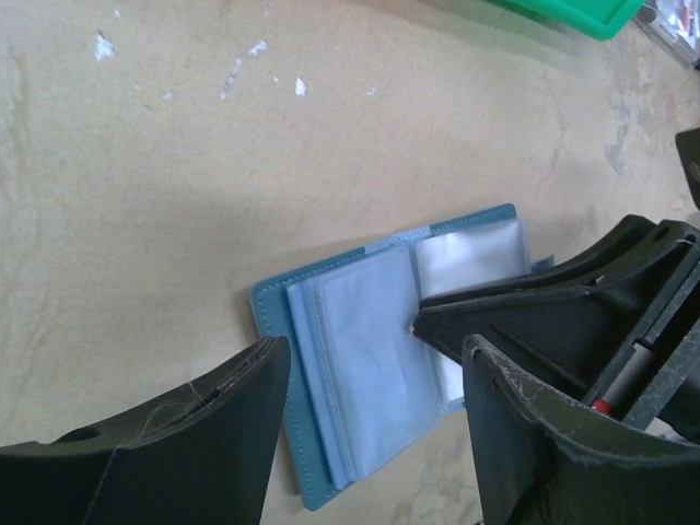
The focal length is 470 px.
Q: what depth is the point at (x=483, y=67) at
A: The point at (x=483, y=67) sits about 26.0cm away.
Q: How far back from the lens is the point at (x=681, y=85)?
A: Roughly 40.6cm from the viewpoint.
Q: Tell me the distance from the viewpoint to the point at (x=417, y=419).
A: Looks like 22.7cm.
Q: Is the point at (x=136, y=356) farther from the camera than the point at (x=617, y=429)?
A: yes
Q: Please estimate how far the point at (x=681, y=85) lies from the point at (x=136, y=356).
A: Roughly 49.0cm.
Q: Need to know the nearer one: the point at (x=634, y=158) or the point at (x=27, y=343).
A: The point at (x=27, y=343) is closest.
